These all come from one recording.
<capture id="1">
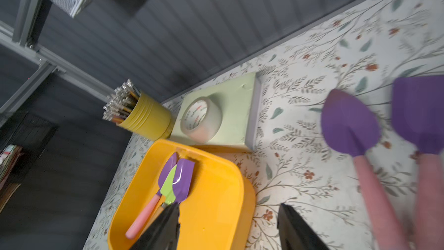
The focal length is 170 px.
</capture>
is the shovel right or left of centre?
Right.
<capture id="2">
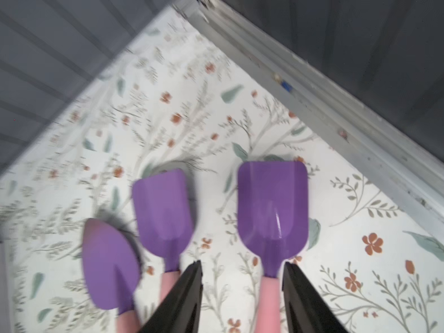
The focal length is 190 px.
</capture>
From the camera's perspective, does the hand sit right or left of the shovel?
Right.
